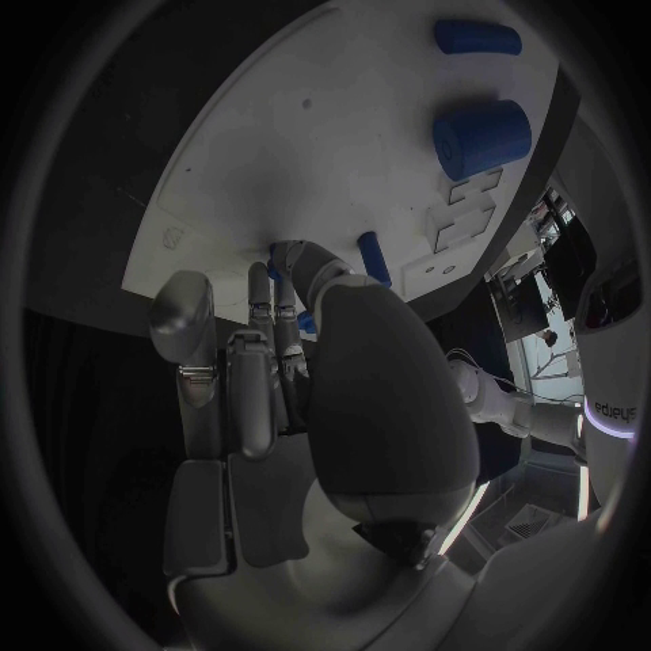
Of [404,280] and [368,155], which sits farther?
[404,280]

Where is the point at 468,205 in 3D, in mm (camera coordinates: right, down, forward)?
(127, -83, 114)

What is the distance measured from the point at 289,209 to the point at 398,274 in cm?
18.1

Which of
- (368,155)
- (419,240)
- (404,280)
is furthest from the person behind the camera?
(404,280)

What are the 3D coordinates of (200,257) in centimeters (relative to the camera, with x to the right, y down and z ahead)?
(-8.9, -4.0, 11.3)

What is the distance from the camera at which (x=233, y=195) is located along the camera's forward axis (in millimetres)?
76

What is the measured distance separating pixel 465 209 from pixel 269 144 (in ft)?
0.527

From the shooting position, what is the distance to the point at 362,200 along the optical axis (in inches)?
4.01

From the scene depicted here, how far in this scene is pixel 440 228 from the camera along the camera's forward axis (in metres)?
0.132

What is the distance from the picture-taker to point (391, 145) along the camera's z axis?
82mm

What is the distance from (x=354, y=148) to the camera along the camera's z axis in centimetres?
7.2

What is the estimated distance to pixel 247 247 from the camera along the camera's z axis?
110 mm

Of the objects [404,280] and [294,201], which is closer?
[294,201]

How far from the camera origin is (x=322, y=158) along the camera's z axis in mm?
73

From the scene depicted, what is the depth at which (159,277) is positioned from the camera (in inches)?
4.39

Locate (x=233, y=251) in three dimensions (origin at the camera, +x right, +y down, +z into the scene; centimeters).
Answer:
(-5.8, -3.9, 11.0)

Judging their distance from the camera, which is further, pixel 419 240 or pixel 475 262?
pixel 475 262

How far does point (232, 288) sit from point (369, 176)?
139 millimetres

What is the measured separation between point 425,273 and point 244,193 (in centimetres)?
24.9

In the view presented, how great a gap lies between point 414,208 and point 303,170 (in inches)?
4.16

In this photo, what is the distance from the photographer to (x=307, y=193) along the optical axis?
0.291 feet

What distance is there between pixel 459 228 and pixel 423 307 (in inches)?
12.97

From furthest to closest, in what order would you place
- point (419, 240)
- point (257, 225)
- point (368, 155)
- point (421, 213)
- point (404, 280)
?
1. point (404, 280)
2. point (419, 240)
3. point (421, 213)
4. point (257, 225)
5. point (368, 155)
